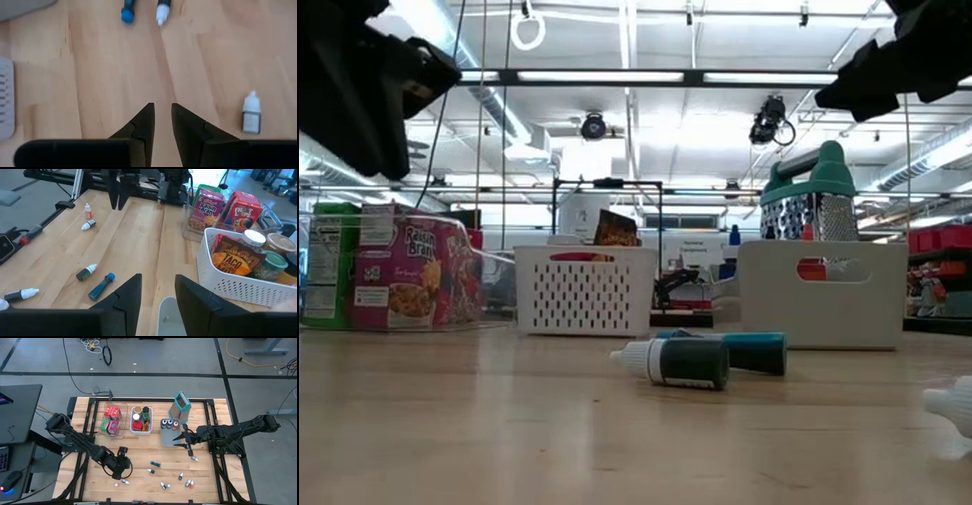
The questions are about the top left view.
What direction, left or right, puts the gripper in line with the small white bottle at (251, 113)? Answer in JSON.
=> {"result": "right"}
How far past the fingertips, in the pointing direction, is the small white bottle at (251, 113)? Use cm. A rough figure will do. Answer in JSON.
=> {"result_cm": 5}
